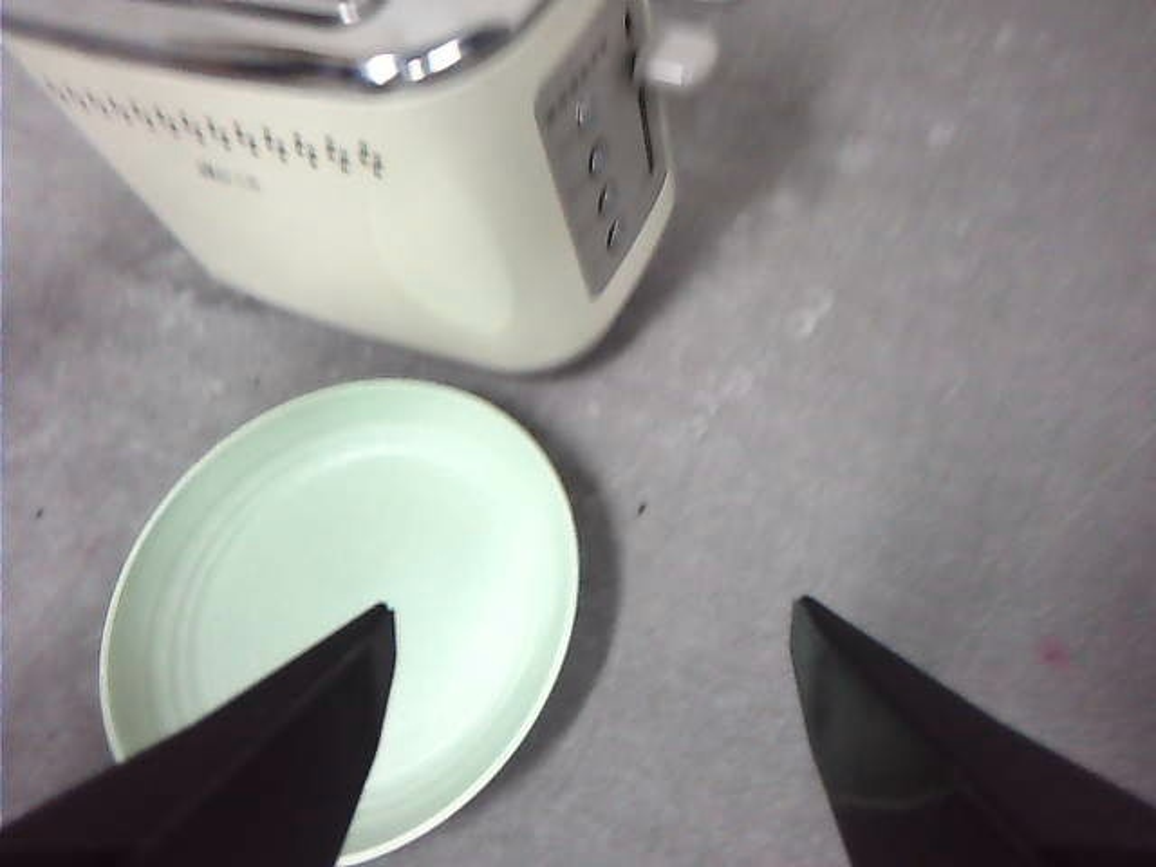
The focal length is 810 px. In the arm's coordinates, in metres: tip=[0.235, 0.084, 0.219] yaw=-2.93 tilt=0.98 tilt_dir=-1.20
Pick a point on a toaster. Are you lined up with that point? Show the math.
Toaster: at (427, 176)
Spot straight below the gripper: (722, 828)
Error right in the image: about -0.067 m
Error up in the image: about 0.174 m
Image right, in the arm's axes = (cos(yaw), sin(yaw)) = (cos(-2.93), sin(-2.93)) = (-0.978, -0.210)
Image up, in the arm's axes = (-sin(yaw), cos(yaw)) = (0.210, -0.978)
Move = error right * image right + error up * image up = -0.067 * (-0.978, -0.210) + 0.174 * (0.210, -0.978) = (0.102, -0.156) m
New position = tip + move = (0.235, 0.084) + (0.102, -0.156) = (0.337, -0.072) m
Length of the move = sqrt(0.102^2 + (-0.156)^2) = 0.186 m
Lined up (within 0.02 m)? 0.186 >= 0.02, so no
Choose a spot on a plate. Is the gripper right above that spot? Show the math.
Plate: at (403, 495)
Spot straight below the gripper: (722, 828)
Error right in the image: about -0.130 m
Error up in the image: about 0.137 m
Image right, in the arm's axes = (cos(yaw), sin(yaw)) = (cos(-2.93), sin(-2.93)) = (-0.978, -0.210)
Image up, in the arm's axes = (-sin(yaw), cos(yaw)) = (0.210, -0.978)
Move = error right * image right + error up * image up = -0.130 * (-0.978, -0.210) + 0.137 * (0.210, -0.978) = (0.156, -0.107) m
New position = tip + move = (0.235, 0.084) + (0.156, -0.107) = (0.391, -0.023) m
Length of the move = sqrt(0.156^2 + (-0.107)^2) = 0.189 m
Lined up (within 0.02 m)? 0.189 >= 0.02, so no
